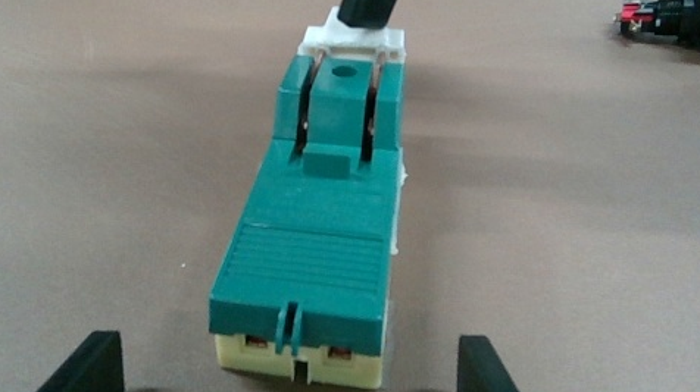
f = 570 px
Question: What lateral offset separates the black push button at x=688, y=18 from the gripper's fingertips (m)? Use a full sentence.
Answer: To line the gripper up with the black push button at x=688, y=18, it needs to move 0.216m to the right.

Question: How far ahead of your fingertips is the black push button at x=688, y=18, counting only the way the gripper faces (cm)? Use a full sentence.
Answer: In the pointing direction, the distance still to close between the jaws and the black push button at x=688, y=18 is 16.7cm.

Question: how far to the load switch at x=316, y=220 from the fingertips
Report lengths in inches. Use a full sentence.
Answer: From the fingertips, the distance to the load switch at x=316, y=220 comes to 1.7in.

